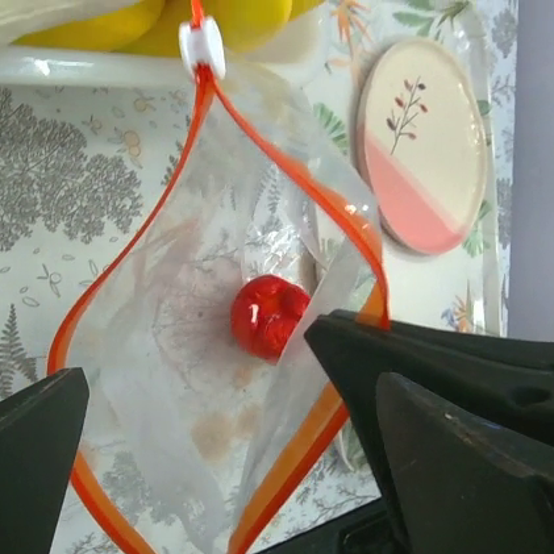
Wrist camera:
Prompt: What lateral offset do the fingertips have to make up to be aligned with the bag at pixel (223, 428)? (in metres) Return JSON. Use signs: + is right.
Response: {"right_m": -0.008}

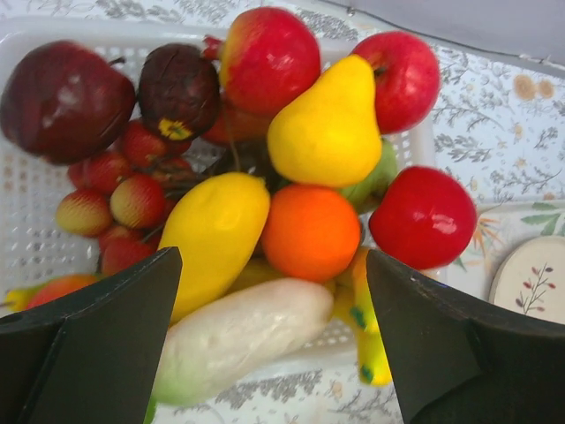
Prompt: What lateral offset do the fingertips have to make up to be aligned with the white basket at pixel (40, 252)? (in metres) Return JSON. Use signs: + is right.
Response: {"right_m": -0.176}

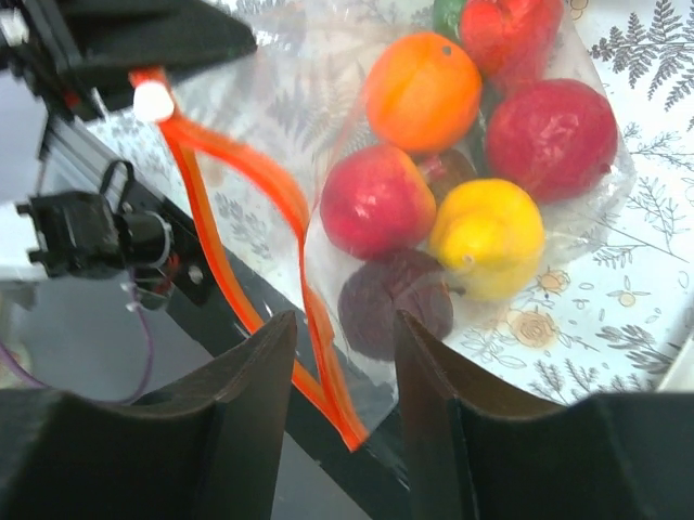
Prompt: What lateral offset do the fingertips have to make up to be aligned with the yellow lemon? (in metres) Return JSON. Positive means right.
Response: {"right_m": 0.078}

